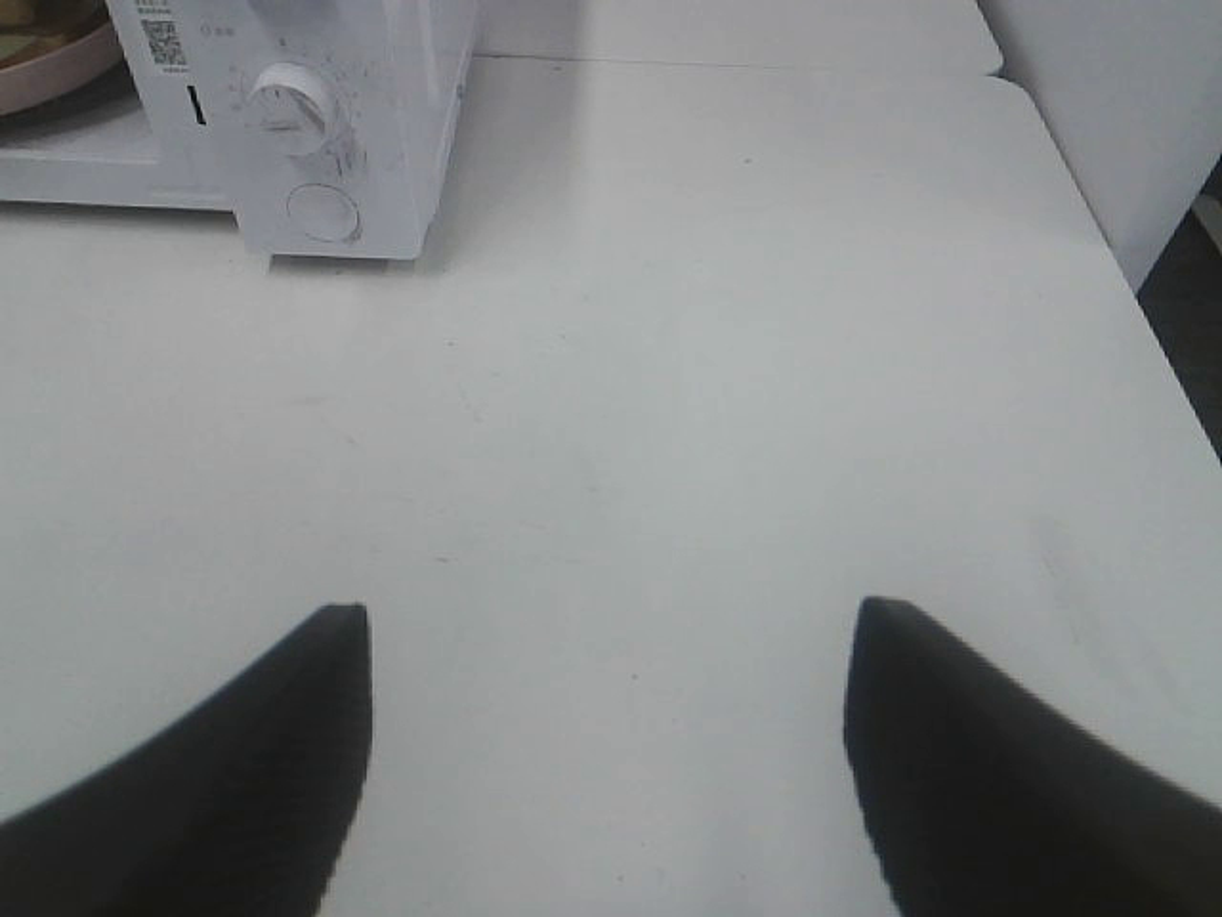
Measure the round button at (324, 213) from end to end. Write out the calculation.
True size ≈ 3.5 cm
Endpoints: (289, 213), (358, 213)
Size in the image = 358 − 289 = 69 px
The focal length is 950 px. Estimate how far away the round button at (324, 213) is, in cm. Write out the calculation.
Depth = focal length × true size / size in the image = 950 × 3.5 / 69 = 48.2 cm
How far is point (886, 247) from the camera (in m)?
0.564
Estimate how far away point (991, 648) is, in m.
0.396
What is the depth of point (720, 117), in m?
0.647
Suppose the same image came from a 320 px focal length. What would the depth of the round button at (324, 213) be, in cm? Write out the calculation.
Depth = focal length × true size / size in the image = 320 × 3.5 / 69 = 16.2 cm
